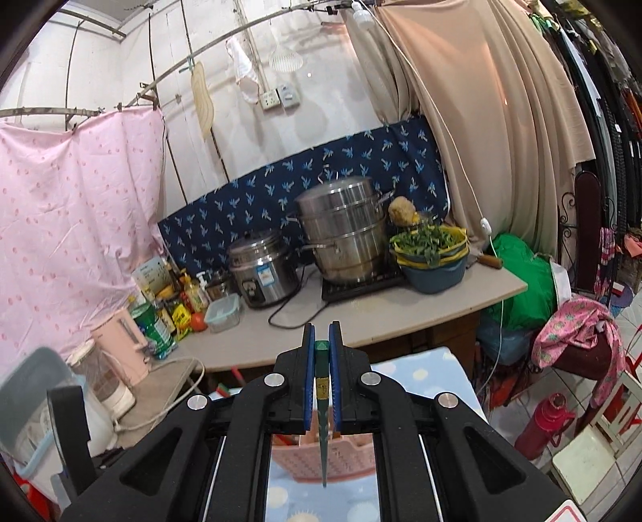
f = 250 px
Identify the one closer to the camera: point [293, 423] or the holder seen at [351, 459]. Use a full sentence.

Between the holder seen at [351, 459] and point [293, 423], the nearer to the camera turns out to be point [293, 423].

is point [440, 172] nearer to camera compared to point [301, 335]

no

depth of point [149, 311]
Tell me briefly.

Point [149, 311] lies at roughly 0.77 meters from the camera.

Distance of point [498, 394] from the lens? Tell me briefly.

Along the camera's viewing axis, point [498, 394] is 0.87 meters out.

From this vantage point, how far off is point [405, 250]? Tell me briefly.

Point [405, 250] has a depth from the camera of 0.68 meters.

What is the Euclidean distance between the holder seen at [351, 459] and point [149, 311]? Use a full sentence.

The real-world distance between the holder seen at [351, 459] and point [149, 311] is approximately 0.86 meters.

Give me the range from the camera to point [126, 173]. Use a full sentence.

Seen from the camera, point [126, 173] lies at a depth of 0.85 meters.

